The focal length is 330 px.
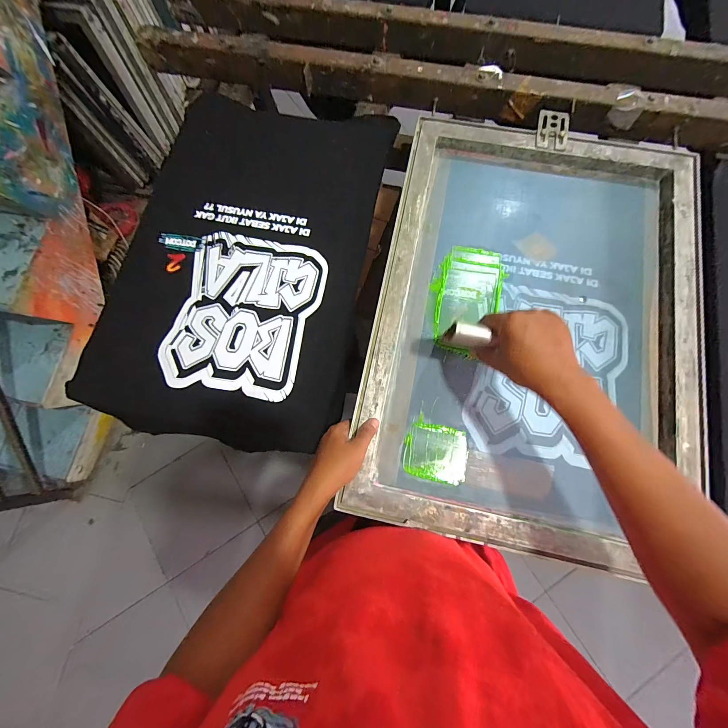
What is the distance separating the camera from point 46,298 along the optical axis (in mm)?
1062

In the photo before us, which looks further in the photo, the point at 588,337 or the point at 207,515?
the point at 207,515

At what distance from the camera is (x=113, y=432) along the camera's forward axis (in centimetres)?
135.1

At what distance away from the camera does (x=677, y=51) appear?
589 mm

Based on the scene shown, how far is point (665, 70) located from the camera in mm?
606

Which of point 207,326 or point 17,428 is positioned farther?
point 17,428

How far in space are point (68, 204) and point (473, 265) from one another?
1291 millimetres

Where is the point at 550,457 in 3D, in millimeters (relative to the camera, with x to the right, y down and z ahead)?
(267, 134, 467)

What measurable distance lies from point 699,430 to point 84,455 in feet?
5.855

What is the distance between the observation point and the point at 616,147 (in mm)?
560

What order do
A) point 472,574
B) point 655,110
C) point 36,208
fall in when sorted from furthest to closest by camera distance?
1. point 36,208
2. point 655,110
3. point 472,574

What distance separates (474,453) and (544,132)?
1.846 feet

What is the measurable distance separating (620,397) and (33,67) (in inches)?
63.28

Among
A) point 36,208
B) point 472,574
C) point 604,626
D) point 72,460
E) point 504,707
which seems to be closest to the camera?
point 504,707

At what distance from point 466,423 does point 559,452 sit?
0.134 metres

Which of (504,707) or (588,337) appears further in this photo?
(588,337)

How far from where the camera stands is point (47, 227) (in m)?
1.024

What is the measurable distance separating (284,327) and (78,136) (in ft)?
4.506

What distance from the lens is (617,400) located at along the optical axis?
48.6cm

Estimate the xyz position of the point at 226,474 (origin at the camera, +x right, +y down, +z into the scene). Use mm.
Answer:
(-574, 461, 1368)

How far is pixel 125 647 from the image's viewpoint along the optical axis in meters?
1.204

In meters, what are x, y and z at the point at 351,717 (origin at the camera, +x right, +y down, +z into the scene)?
(-0.007, 0.212, 0.196)

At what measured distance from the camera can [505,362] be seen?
1.193ft
